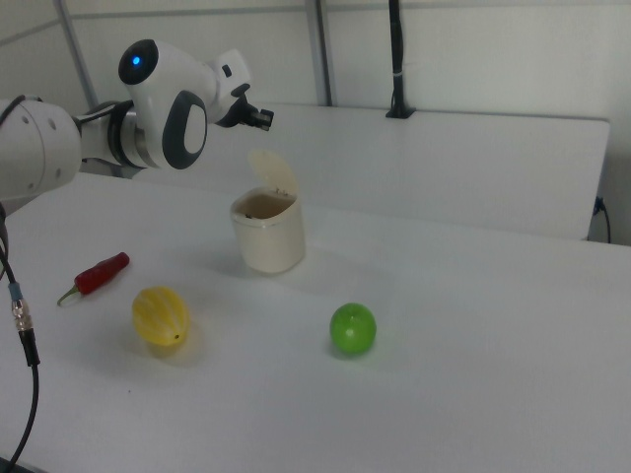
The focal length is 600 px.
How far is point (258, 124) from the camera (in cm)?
110.9
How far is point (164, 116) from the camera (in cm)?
84.9
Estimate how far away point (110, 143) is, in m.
0.891
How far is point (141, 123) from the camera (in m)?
0.855
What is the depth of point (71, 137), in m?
0.686
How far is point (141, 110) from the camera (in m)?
0.847
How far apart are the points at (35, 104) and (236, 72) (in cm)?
35.0
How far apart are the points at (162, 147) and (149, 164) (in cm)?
5.1
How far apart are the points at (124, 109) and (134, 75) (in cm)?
7.9
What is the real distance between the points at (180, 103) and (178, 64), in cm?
5.6
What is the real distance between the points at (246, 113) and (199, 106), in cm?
15.7
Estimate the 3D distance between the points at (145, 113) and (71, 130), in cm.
17.2
